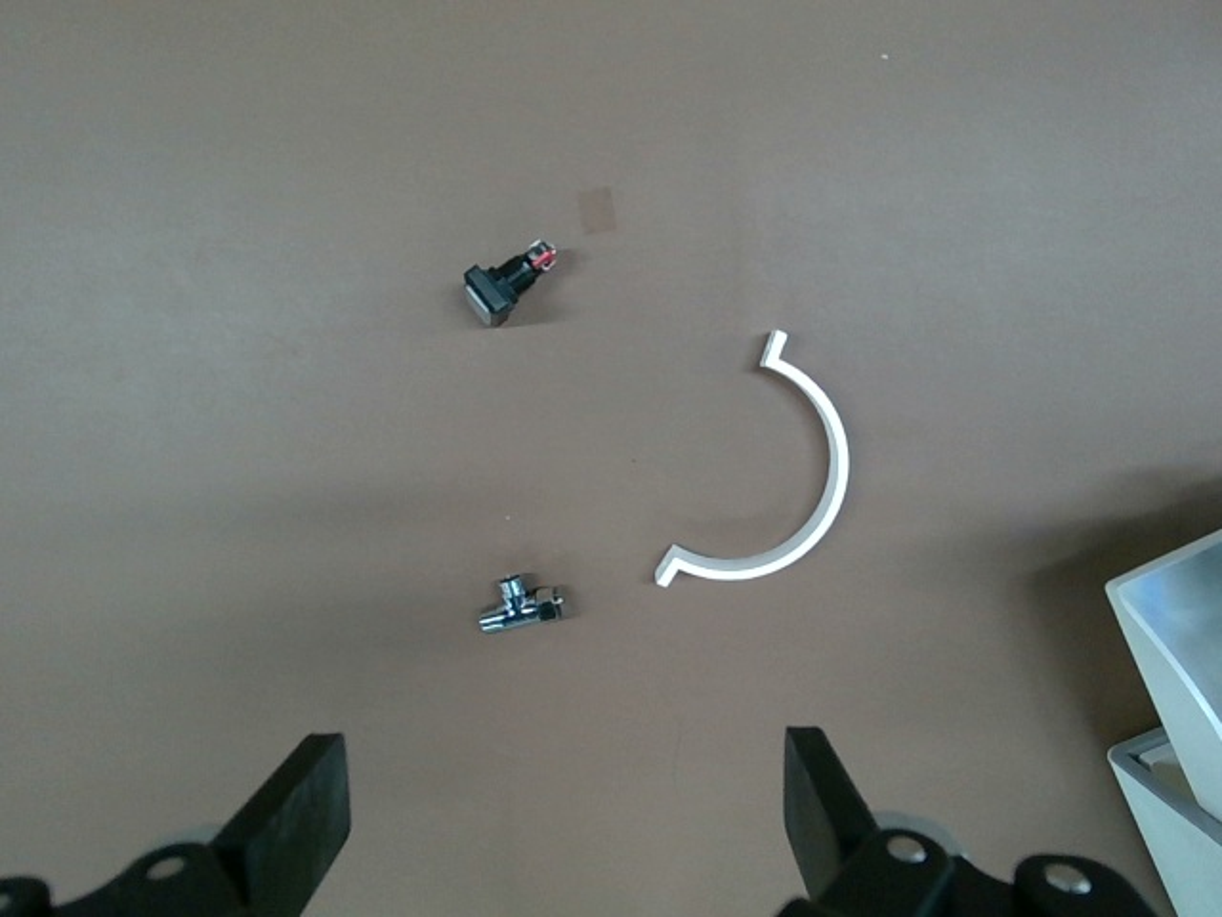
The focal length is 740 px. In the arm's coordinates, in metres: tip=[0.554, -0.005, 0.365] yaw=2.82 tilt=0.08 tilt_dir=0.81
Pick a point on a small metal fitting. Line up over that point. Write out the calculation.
Small metal fitting: at (520, 610)
Where the gripper would land: (619, 472)
Error right in the image ≈ -0.073 m
Error up in the image ≈ -0.097 m
Image right, in the arm's axes = (cos(yaw), sin(yaw)) = (cos(2.82), sin(2.82)) = (-0.949, 0.316)
Image up, in the arm's axes = (-sin(yaw), cos(yaw)) = (-0.316, -0.949)
Move = error right × image right + error up × image up = -0.073 × (-0.949, 0.316) + (-0.097) × (-0.316, -0.949) = (0.100, 0.069) m
New position = tip + move = (0.554, -0.005) + (0.100, 0.069) = (0.654, 0.064) m
Length of the move = √(0.100² + 0.069²) = 0.121 m
Lined up already (within 0.02 m)? 0.121 ≥ 0.02, so no
